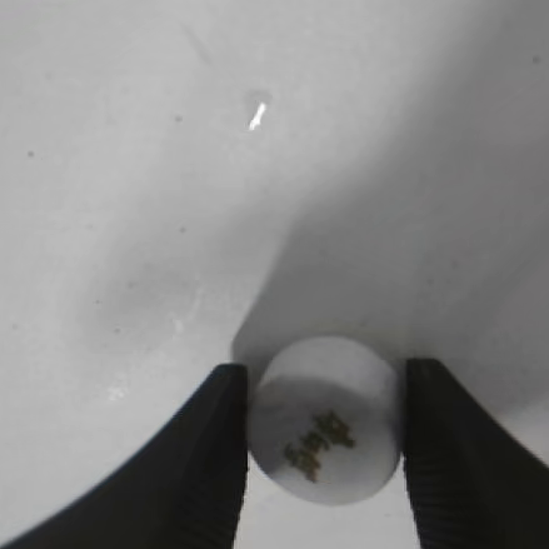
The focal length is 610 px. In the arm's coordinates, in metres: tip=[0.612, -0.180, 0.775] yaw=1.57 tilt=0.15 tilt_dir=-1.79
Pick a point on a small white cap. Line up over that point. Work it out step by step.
Small white cap: at (327, 435)
Spot straight below the gripper: (329, 406)
Offset right in the picture ≈ 0.001 m
Offset up in the picture ≈ 0.004 m
Picture right, in the arm's axes = (cos(yaw), sin(yaw)) = (cos(1.57), sin(1.57)) = (0.001, 1.000)
Picture up, in the arm's axes = (-sin(yaw), cos(yaw)) = (-1.000, 0.001)
Move = offset right × picture right + offset up × picture up = 0.001 × (0.001, 1.000) + 0.004 × (-1.000, 0.001) = (-0.004, 0.001) m
Goal = tip + move = (0.612, -0.180) + (-0.004, 0.001) = (0.608, -0.179) m
Length of the move = √((-0.004)² + 0.001²) = 0.004 m
Lined up before moving (within 0.02 m)? 0.004 < 0.02, so yes
